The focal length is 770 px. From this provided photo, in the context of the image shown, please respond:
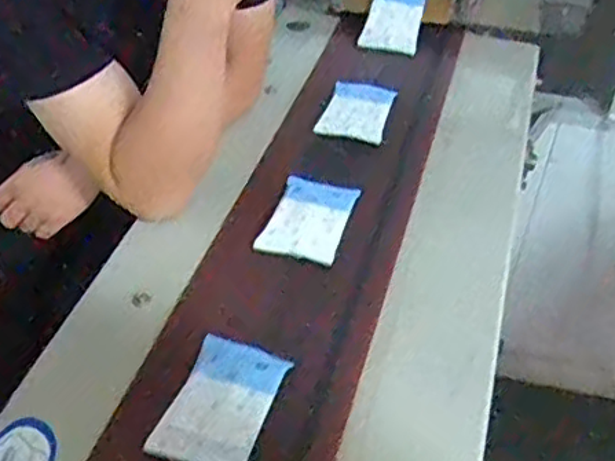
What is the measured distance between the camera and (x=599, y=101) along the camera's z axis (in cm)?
127.8

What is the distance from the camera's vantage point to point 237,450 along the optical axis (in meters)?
0.63

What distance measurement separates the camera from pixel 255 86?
103.6 cm

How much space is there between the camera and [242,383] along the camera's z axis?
26.95 inches

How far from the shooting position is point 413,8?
1153 millimetres

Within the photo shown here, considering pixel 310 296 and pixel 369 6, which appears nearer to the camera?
pixel 310 296

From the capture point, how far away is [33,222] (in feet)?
2.90

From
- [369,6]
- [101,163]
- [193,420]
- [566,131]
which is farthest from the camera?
[566,131]

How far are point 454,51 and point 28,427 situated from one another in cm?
80.2

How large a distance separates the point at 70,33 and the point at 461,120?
72.0 cm

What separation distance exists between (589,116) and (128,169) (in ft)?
2.67

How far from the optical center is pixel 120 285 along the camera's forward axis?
34.28 inches

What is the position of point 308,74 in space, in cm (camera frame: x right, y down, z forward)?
(0.2, -24.0, 120.2)

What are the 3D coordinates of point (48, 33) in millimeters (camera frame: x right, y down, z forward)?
(-283, -215, 855)

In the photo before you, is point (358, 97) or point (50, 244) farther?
point (358, 97)

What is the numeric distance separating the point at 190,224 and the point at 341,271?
178 mm

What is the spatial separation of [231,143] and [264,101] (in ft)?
0.45

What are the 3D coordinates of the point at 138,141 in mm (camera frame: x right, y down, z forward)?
(-181, -95, 829)

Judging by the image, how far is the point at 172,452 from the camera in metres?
0.63

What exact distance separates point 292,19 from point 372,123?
0.30 meters

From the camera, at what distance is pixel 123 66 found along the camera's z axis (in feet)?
2.69

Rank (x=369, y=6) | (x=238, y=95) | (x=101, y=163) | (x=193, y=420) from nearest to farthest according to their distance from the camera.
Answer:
(x=193, y=420) < (x=101, y=163) < (x=238, y=95) < (x=369, y=6)

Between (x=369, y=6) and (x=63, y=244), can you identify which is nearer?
(x=63, y=244)
